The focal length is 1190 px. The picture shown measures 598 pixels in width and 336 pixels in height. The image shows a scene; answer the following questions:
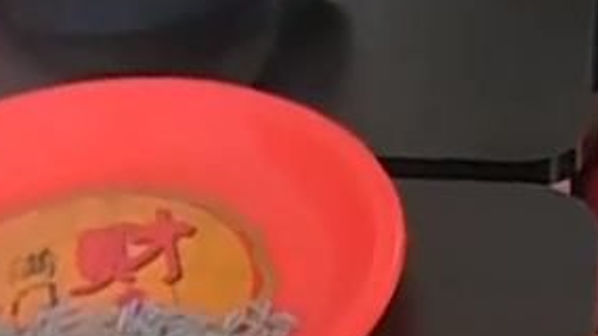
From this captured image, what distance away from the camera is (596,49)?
111.7cm

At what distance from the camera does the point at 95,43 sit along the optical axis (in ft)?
1.993

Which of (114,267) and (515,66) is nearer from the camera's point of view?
(114,267)

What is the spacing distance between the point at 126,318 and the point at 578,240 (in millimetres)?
194

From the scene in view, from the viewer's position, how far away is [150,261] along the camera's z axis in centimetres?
45.5

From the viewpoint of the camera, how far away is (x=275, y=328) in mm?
415

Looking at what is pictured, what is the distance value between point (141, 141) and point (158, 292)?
9.0 cm

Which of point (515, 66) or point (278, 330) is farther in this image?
point (515, 66)

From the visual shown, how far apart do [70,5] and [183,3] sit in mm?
57

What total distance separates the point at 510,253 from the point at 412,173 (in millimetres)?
57

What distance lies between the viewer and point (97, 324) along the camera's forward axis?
0.422m

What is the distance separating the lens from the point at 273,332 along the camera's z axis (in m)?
0.414

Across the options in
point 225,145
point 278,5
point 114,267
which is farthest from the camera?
point 278,5

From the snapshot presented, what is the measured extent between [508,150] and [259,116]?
0.864 meters

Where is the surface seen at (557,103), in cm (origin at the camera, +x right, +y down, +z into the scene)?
(27.6, -6.9, 126.9)

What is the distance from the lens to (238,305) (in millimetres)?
439

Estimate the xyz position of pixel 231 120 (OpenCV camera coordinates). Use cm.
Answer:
(-2.8, -2.0, 50.2)

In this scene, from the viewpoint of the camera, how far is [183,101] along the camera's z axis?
0.513 m

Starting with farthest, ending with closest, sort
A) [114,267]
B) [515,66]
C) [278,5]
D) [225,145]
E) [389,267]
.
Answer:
[515,66], [278,5], [225,145], [114,267], [389,267]

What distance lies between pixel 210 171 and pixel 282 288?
7.2cm

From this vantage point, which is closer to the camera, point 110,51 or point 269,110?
point 269,110

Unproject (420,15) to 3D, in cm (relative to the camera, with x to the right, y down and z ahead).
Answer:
(11.4, -14.2, 111.5)

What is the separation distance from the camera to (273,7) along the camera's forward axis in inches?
23.32
